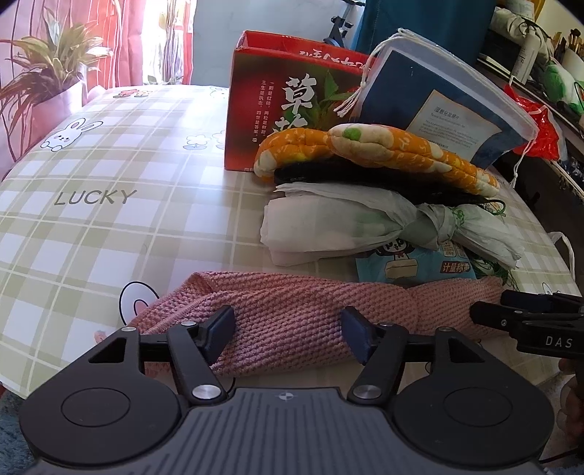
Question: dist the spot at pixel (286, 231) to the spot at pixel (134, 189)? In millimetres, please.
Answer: 160 mm

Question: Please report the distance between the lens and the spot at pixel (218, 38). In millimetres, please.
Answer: 1464 mm

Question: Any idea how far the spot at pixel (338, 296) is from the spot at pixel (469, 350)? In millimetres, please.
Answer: 90 mm

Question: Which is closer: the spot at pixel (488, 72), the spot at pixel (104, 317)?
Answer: the spot at pixel (104, 317)

